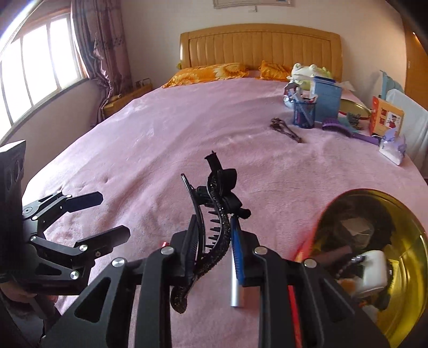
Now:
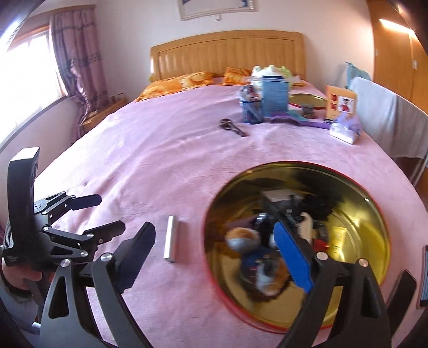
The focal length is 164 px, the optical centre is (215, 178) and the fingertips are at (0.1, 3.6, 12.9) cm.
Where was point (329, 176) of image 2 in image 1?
[395, 207]
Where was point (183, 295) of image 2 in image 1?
[252, 345]
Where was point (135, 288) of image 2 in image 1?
[190, 339]
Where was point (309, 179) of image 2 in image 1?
[378, 209]
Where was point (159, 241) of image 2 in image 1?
[219, 279]
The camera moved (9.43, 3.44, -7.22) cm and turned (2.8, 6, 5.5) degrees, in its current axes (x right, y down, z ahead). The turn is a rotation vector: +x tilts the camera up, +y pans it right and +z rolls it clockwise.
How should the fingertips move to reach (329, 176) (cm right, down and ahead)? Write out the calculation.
Same point in image 1: (395, 207)
Lens distortion: too large to triangulate
Depth by eye ≈ 23.9 cm
Right of the camera ≈ 20.2 cm
Down from the camera ≈ -0.4 cm
Offset = (right, down, depth) - fingertips = (20.2, -0.4, 23.9) - (0.1, 3.6, 12.9) = (20.1, -4.0, 11.0) cm
If I closed now, would that point be between the fingertips? no
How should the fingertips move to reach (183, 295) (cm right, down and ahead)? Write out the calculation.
Same point in image 1: (252, 345)
Lens distortion: too large to triangulate
Depth by eye ≈ 17.5 cm
Right of the camera ≈ -4.4 cm
Down from the camera ≈ 15.6 cm
Offset = (right, down, depth) - fingertips = (-4.4, 15.6, 17.5) - (0.1, 3.6, 12.9) = (-4.5, 12.0, 4.6) cm
If I closed now, would that point be between the fingertips? no
